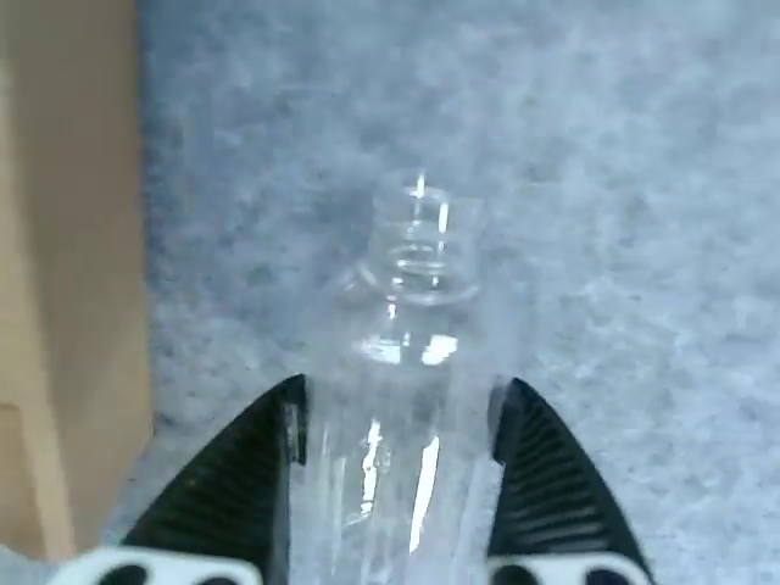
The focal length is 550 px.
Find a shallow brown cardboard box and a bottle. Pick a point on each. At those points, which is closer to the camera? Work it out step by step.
Shallow brown cardboard box: at (74, 377), depth: about 9.9 cm
Bottle: at (399, 372), depth: about 12.8 cm
Comparison: 9.9 < 12.8
Closer to the camera: shallow brown cardboard box
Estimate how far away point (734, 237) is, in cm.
11.4
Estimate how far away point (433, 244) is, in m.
0.112
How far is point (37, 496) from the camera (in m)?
0.104
